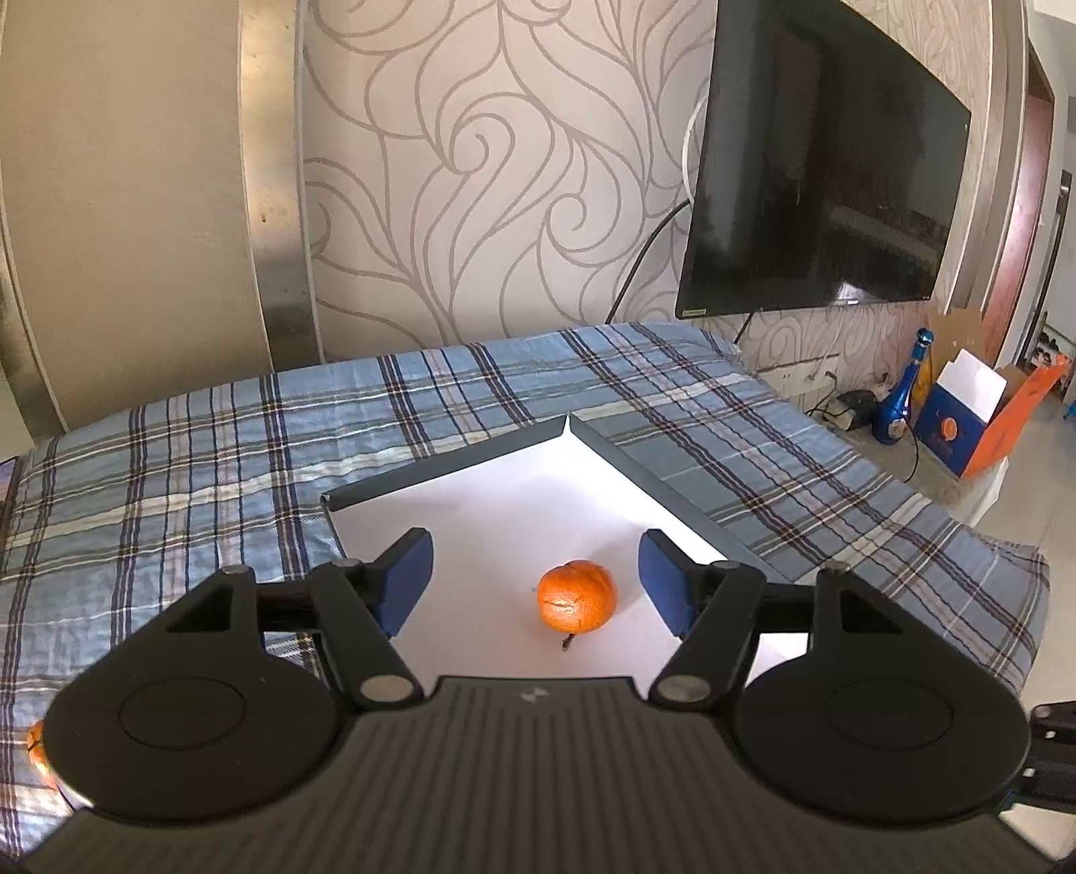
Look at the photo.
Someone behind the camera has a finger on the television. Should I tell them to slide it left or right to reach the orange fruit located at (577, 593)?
left
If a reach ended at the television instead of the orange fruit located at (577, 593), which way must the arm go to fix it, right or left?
left
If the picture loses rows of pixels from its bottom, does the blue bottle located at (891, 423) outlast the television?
no
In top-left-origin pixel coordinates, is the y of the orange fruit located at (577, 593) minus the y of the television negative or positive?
positive
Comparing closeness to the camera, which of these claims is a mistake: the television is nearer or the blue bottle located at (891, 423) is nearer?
the blue bottle is nearer
